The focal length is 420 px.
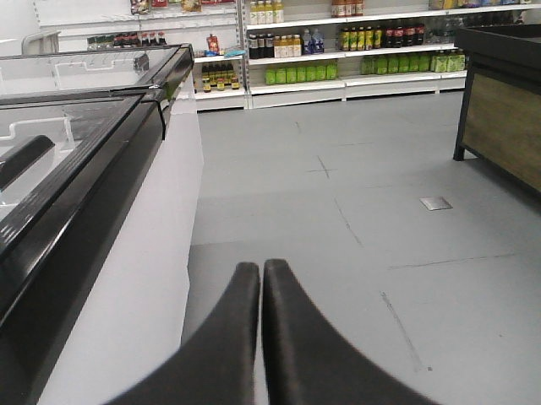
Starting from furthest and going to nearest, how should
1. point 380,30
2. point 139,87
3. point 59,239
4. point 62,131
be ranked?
1. point 380,30
2. point 139,87
3. point 62,131
4. point 59,239

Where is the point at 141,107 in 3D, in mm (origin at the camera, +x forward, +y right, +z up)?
(788, -223, 145)

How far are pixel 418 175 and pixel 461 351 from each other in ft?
4.17

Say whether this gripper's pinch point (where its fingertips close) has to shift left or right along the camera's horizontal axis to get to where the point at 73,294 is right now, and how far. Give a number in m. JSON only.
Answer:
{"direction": "left", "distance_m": 0.166}

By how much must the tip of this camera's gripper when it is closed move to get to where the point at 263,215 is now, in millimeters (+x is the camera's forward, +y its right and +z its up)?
(1934, 15, -126)

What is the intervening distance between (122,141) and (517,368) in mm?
1223

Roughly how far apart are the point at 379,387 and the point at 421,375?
1.30 m

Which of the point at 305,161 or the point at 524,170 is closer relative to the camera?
the point at 524,170

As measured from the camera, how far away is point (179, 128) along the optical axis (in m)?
1.22

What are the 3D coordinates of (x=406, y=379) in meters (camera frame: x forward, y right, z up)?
(1.168, 0.406, -0.544)

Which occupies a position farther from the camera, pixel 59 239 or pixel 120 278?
pixel 120 278

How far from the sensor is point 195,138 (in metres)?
1.60

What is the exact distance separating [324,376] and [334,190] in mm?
2219

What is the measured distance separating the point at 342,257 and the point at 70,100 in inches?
46.90

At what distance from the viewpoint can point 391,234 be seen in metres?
1.83

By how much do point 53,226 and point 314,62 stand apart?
3813mm

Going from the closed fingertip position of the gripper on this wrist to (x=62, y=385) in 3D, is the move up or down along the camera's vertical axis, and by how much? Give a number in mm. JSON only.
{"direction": "down", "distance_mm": 147}

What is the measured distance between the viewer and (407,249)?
67.91 inches

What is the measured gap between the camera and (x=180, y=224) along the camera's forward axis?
1120 mm

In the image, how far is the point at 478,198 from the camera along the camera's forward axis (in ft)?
6.79

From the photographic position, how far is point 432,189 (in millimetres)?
2188

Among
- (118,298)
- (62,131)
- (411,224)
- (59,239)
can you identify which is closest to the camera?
(59,239)

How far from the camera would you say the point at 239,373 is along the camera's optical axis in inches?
2.58

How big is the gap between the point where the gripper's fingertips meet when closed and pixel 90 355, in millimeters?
392

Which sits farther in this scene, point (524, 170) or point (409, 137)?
point (409, 137)

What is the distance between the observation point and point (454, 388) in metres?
1.13

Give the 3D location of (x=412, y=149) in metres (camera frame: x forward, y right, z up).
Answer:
(2.708, 0.982, 0.223)
